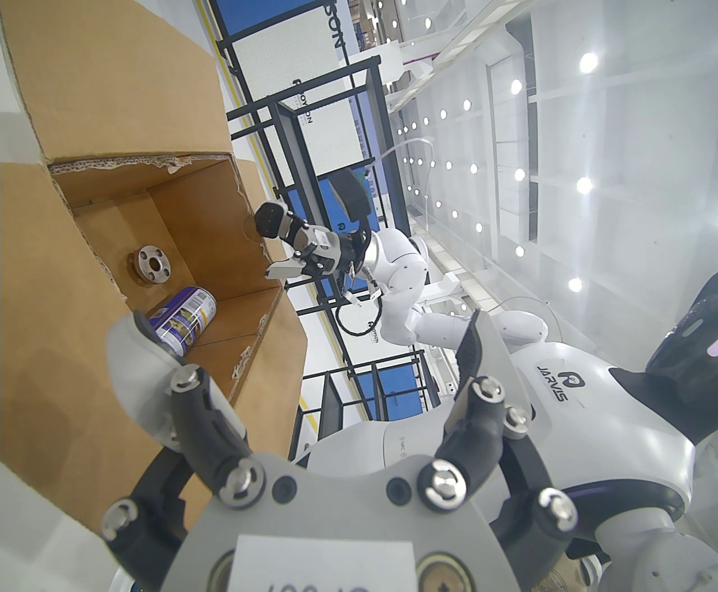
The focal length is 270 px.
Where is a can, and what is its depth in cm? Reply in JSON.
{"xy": [180, 319], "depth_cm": 35.0}
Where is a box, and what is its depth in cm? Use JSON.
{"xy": [136, 165], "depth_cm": 22.1}
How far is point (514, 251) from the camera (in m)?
5.244
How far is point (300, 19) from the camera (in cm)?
225.2
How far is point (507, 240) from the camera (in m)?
5.281
